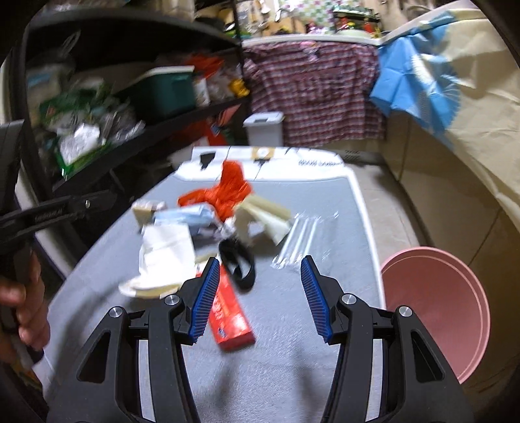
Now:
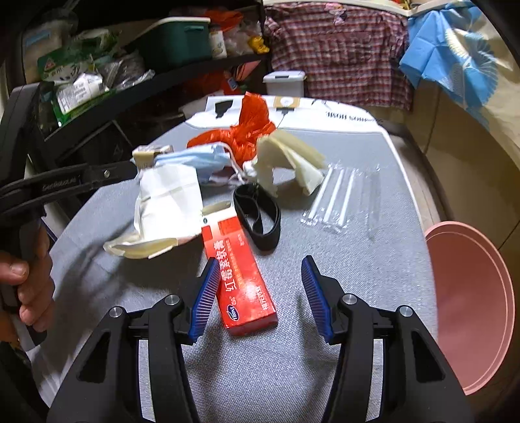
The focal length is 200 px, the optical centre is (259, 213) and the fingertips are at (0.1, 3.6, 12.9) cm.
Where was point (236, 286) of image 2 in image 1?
[223, 314]
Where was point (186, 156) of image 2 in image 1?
[179, 216]
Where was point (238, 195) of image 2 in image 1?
[222, 247]
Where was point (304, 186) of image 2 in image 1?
[272, 239]
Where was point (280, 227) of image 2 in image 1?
[255, 271]
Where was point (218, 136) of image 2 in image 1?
[204, 196]
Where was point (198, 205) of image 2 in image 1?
[191, 256]
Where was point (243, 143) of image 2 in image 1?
[224, 201]
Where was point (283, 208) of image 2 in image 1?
[257, 256]
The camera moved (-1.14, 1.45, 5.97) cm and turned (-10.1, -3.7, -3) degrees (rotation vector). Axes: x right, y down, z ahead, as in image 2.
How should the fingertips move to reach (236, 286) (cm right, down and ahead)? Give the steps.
Same point in image 1: (223, 314)
Lens distortion: too large to triangulate
Depth ≈ 12.5 cm
Right of the camera ≈ -1.5 cm
Down from the camera ≈ 4.8 cm
Offset = (right, down, depth) - fingertips = (-1.5, 4.8, 12.5) - (0.1, 3.6, 12.9) = (-1.6, 1.2, -0.4) cm
Between the fingers? maybe
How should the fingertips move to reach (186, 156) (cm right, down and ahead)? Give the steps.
Same point in image 1: (179, 216)
Lens distortion: too large to triangulate
Depth ≈ 20.7 cm
Right of the camera ≈ -8.3 cm
Down from the camera ≈ -6.3 cm
Offset = (right, down, depth) - fingertips = (-8.3, -6.3, 20.7) - (0.1, 3.6, 12.9) = (-8.4, -9.9, 7.8) cm
Between the fingers? no
